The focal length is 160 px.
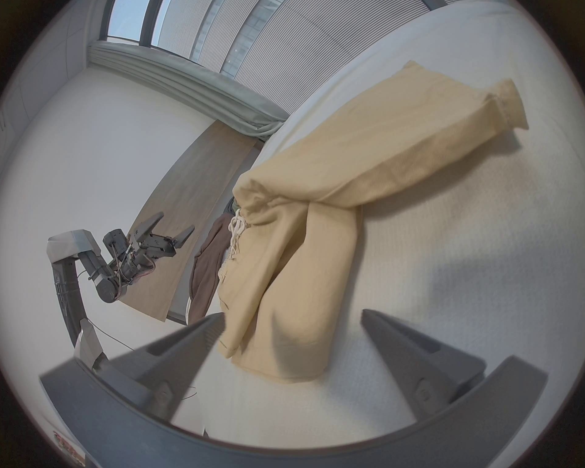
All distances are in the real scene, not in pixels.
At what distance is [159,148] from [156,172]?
20.4 centimetres

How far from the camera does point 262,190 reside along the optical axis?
20.0cm

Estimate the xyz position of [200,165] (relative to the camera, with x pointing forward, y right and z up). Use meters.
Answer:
(0.921, -0.617, 0.457)

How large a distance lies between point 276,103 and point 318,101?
33.19 inches

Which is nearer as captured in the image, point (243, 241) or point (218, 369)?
point (218, 369)

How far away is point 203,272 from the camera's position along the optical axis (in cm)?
43.6

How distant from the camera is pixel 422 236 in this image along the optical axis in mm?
71

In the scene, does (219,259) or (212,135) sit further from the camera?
(212,135)

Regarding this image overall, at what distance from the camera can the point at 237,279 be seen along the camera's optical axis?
0.25 meters

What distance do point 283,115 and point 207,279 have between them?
3.962 ft

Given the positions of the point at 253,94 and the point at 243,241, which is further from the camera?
the point at 253,94

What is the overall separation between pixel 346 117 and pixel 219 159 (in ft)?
3.59

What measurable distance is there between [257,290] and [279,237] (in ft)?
0.17

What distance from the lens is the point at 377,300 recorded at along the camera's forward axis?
0.256ft

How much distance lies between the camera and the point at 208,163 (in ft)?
3.12

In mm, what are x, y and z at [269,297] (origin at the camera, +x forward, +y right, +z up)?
(127, -19, -53)

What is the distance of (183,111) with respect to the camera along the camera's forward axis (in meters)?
0.93

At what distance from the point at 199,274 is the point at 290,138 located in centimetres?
52.1

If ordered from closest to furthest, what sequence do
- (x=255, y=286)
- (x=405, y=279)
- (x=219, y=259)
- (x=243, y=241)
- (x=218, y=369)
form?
1. (x=405, y=279)
2. (x=255, y=286)
3. (x=218, y=369)
4. (x=243, y=241)
5. (x=219, y=259)

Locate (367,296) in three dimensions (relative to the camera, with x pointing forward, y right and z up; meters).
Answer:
(0.083, 0.044, -0.036)

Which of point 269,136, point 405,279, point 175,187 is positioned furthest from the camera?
point 269,136

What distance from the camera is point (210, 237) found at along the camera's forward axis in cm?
50.6

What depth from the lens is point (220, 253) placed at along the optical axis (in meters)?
0.39
